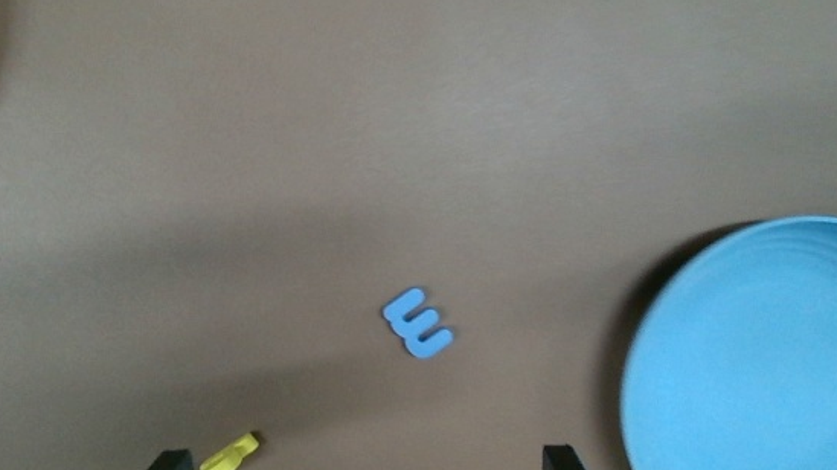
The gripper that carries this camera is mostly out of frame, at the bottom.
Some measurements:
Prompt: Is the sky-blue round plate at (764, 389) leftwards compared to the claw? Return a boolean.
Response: false

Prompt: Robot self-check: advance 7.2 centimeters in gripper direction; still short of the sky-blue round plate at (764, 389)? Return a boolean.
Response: true

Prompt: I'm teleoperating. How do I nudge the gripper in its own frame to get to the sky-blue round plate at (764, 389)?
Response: 21.8 centimeters to the right, then 4.6 centimeters down, then 16.7 centimeters forward

